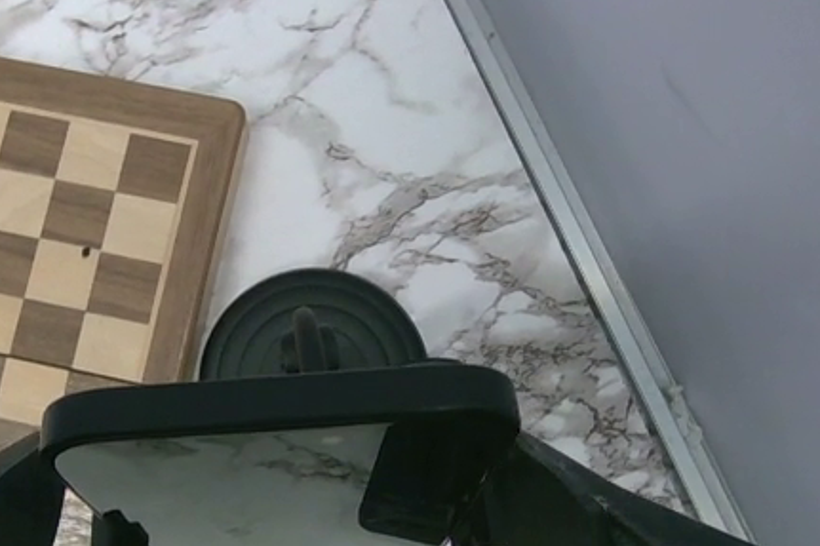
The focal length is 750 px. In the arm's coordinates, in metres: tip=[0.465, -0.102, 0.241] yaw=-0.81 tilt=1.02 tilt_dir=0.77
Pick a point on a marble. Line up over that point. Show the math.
Marble: pixel (284, 0)
Going straight down, the gripper lands at: (277, 447)
Error right in the picture ≈ -0.009 m
Error up in the picture ≈ 0.239 m
Picture right, in the arm's axes = (cos(yaw), sin(yaw)) = (cos(-0.81), sin(-0.81)) = (0.689, -0.724)
Picture up, in the arm's axes = (-sin(yaw), cos(yaw)) = (0.724, 0.689)
Move = error right × picture right + error up × picture up = -0.009 × (0.689, -0.724) + 0.239 × (0.724, 0.689) = (0.167, 0.171) m
New position = tip + move = (0.465, -0.102) + (0.167, 0.171) = (0.632, 0.069) m
Distance to move = √(0.167² + 0.171²) = 0.239 m
Lined up before moving (within 0.02 m)? 0.239 ≥ 0.02, so no
